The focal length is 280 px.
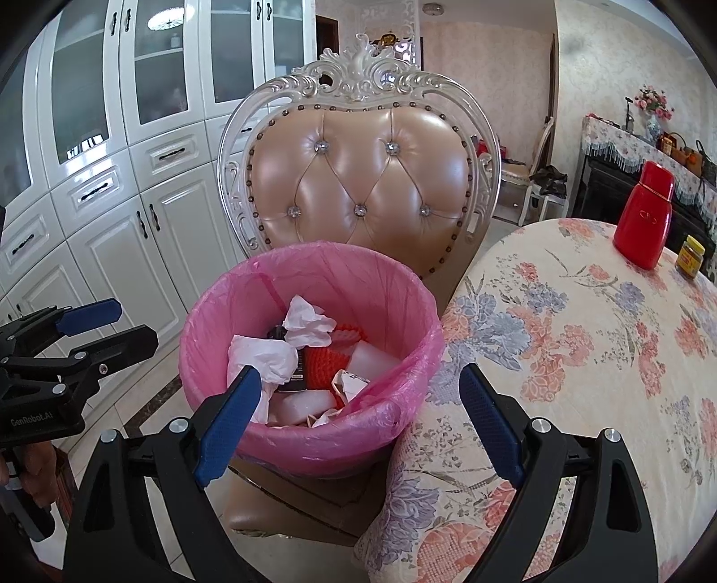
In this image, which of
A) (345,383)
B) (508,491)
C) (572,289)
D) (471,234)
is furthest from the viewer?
(471,234)

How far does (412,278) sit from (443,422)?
137mm

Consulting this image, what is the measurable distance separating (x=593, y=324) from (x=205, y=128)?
143.6 cm

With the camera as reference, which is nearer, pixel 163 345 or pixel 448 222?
pixel 448 222

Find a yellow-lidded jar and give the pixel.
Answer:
[690,258]

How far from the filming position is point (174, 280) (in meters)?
1.095

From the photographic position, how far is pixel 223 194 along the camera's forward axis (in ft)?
1.484

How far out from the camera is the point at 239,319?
0.314m

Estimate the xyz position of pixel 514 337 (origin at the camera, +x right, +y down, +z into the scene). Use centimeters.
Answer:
(16.2, 4.4, 25.7)

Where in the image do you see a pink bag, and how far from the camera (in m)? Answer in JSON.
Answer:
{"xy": [309, 278], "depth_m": 0.346}

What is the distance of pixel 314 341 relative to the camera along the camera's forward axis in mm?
331

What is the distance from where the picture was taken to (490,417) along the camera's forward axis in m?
0.080

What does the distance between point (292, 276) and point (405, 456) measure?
0.245 m

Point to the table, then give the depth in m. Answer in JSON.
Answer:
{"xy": [582, 358], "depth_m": 0.224}

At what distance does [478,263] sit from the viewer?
1.199 ft

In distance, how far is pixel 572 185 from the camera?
5.698 feet

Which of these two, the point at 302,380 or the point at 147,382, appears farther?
the point at 147,382

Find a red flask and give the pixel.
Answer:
(645, 224)

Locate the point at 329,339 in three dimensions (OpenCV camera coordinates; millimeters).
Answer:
(-38, 53, 334)

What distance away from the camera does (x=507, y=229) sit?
87.71 inches

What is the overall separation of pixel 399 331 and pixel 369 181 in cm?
27.3
